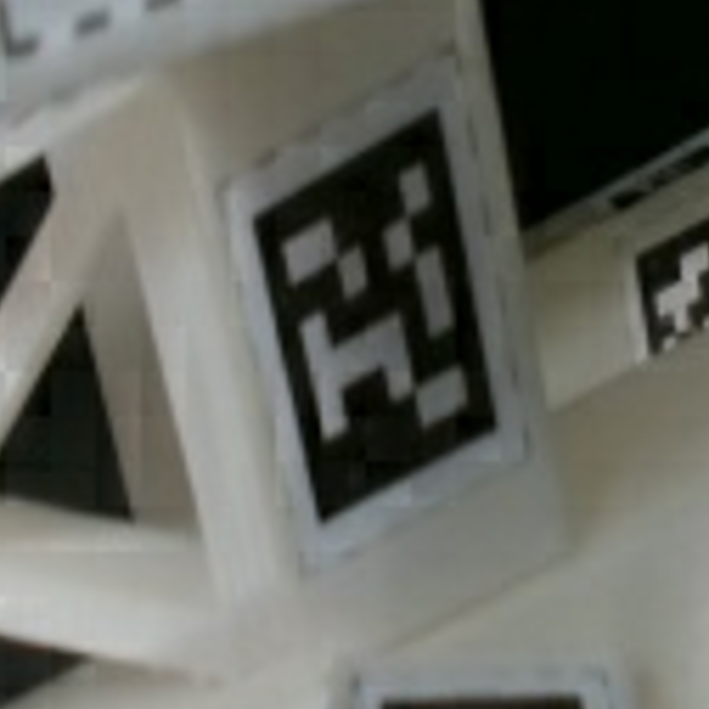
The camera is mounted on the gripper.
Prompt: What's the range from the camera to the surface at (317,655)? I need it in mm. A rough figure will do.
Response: roughly 100 mm

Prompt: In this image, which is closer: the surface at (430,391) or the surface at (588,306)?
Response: the surface at (430,391)

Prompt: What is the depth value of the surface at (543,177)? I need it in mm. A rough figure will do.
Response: roughly 185 mm

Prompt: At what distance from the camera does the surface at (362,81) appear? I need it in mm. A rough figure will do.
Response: roughly 89 mm

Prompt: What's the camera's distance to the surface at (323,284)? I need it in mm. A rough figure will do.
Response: roughly 92 mm

